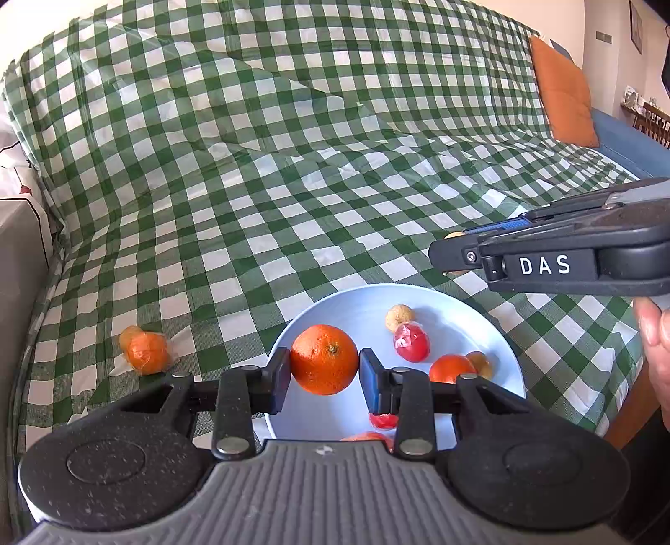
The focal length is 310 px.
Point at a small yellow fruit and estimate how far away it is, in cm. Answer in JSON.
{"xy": [398, 315], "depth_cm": 25.8}
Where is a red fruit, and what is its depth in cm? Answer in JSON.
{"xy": [410, 339], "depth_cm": 23.1}
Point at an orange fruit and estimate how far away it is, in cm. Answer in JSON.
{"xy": [324, 354], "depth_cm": 14.1}
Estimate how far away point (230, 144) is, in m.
0.47
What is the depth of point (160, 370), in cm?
23.7
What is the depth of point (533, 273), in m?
0.09
